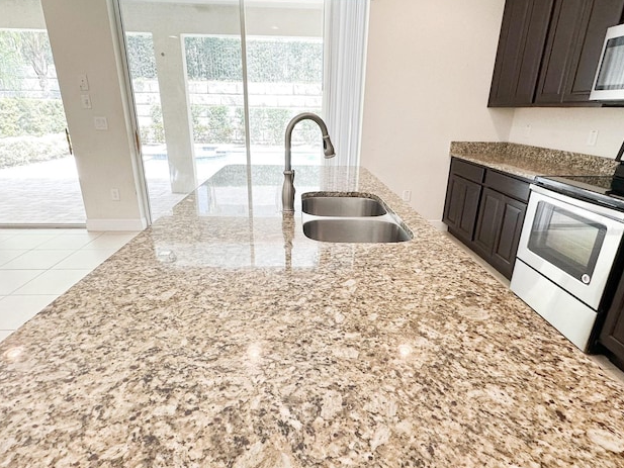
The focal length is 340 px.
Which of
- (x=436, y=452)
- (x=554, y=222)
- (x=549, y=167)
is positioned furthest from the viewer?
(x=549, y=167)

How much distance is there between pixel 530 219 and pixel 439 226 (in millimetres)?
1658

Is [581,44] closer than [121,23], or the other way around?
[581,44]

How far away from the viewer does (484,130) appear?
11.7 ft

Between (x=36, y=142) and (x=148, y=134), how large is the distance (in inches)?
50.2

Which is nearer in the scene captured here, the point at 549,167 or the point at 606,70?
the point at 606,70

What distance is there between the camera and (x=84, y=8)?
124 inches

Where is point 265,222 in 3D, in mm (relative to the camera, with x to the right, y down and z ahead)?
(-171, -41, 1246)

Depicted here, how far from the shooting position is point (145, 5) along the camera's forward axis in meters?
3.36

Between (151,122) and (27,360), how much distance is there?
3.73 m

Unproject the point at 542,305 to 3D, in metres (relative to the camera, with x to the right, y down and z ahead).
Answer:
(1.46, 0.46, 2.14)

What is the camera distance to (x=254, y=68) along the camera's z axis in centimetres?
361

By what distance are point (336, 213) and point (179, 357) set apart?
1284 mm

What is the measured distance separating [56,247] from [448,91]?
425 centimetres

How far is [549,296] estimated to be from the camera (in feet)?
6.85

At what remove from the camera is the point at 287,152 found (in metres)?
1.41

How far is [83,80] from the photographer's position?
132 inches

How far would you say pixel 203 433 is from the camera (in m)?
0.44

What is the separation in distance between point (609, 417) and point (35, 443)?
29.7 inches

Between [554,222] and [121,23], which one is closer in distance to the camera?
[554,222]

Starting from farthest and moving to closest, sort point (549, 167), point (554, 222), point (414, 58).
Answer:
1. point (414, 58)
2. point (549, 167)
3. point (554, 222)

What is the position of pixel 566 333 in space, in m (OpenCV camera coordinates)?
(1.49, 0.58, 1.97)

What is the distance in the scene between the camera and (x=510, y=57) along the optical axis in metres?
3.15
